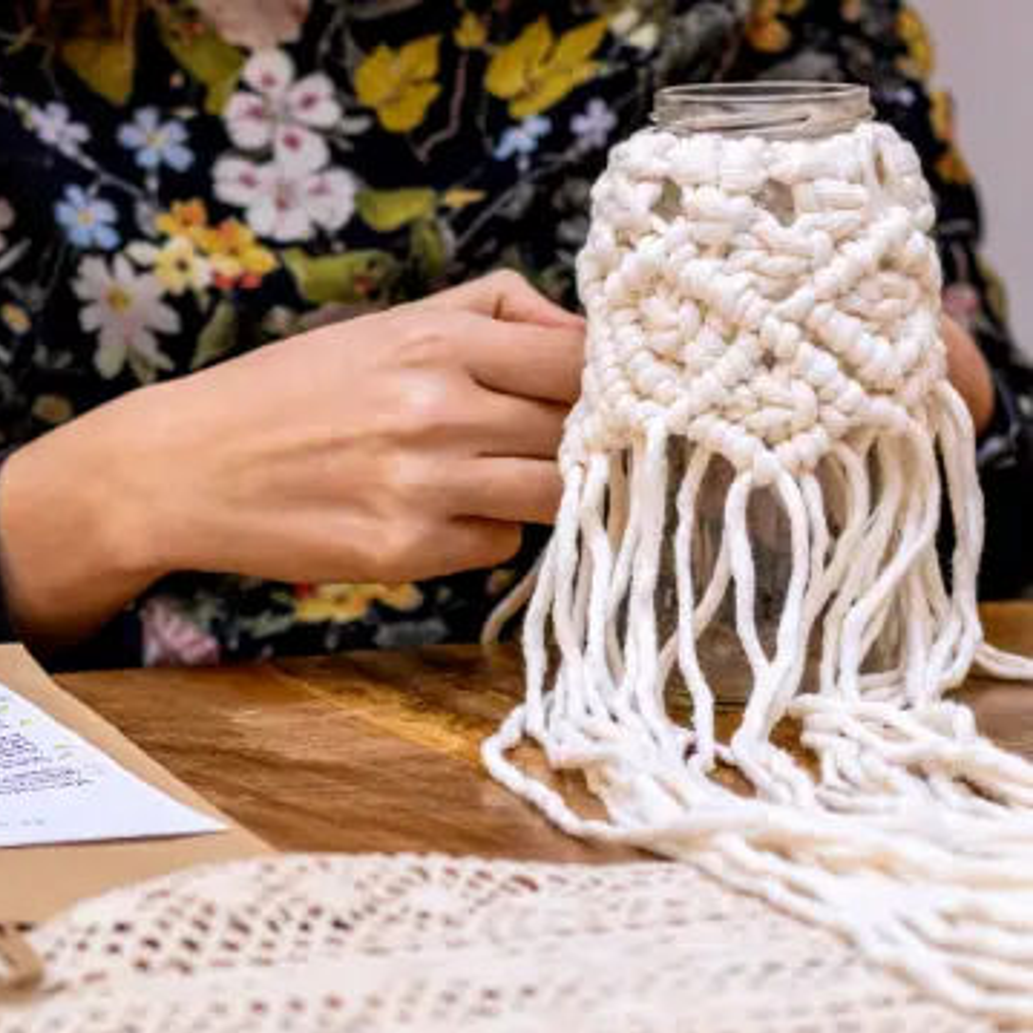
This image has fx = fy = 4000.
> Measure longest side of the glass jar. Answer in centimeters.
18.0 centimeters
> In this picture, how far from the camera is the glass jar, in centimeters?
117.9 centimeters
